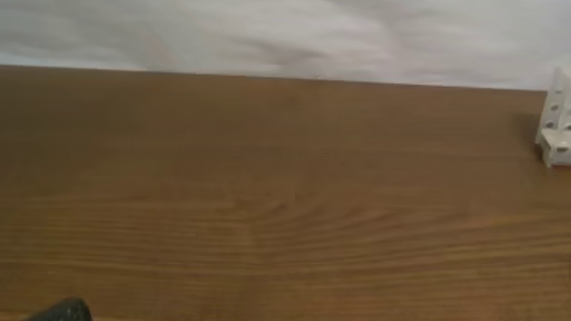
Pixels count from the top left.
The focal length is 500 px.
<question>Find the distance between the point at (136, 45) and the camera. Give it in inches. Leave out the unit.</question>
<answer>25.1</answer>
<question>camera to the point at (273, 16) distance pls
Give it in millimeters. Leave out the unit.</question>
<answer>595</answer>
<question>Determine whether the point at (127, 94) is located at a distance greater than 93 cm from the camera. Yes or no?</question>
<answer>No.</answer>
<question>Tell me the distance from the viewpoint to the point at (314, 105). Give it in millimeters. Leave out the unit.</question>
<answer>563</answer>
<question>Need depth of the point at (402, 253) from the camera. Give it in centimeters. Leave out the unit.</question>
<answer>35.8</answer>
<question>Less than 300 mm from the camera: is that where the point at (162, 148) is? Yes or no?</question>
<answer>No.</answer>
